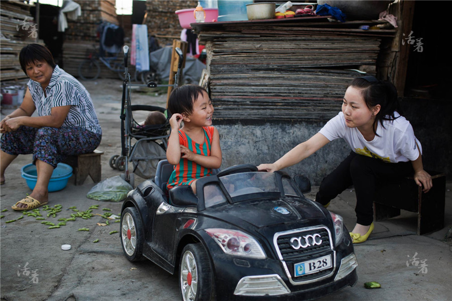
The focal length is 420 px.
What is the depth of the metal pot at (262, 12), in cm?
507.0
